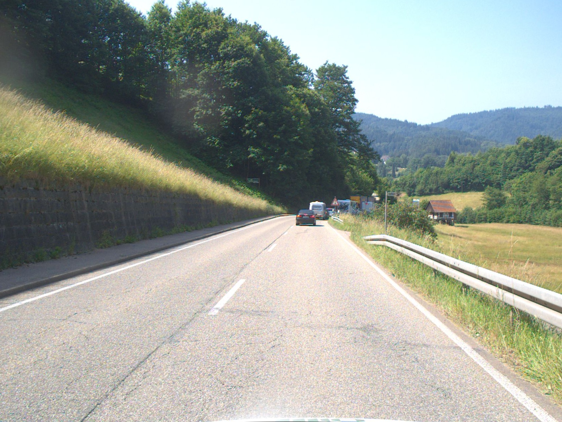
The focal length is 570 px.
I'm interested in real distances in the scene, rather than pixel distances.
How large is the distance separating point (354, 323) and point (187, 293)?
362cm

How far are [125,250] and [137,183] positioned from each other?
18.2 ft

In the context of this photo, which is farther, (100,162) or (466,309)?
(100,162)

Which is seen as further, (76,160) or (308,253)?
(308,253)

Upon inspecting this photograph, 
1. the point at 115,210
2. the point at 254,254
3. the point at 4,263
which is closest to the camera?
the point at 4,263

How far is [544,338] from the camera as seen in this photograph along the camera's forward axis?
5.68 metres

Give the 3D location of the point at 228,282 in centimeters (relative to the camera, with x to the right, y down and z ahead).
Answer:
(-108, 141, 1184)

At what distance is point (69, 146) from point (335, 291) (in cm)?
1208

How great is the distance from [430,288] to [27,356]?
6860mm

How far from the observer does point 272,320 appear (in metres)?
7.88

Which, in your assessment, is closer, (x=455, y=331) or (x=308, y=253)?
(x=455, y=331)

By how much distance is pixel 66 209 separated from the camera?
1619 cm

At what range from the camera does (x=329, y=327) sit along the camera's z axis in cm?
755

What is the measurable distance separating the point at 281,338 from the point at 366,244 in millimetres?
14620

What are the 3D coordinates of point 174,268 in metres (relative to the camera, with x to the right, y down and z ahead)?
(-2.72, 1.39, 14.51)

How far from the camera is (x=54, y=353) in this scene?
6093 mm

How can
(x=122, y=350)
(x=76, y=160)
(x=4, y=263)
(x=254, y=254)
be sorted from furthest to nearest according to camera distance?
(x=254, y=254) > (x=76, y=160) > (x=4, y=263) > (x=122, y=350)

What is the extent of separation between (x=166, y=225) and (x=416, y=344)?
21513 millimetres

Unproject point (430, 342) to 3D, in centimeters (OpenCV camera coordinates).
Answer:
(178, 150, 675)

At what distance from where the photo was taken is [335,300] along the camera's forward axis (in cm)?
968

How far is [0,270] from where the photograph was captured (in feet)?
40.0

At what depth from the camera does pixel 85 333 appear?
677cm

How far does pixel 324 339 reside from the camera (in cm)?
678
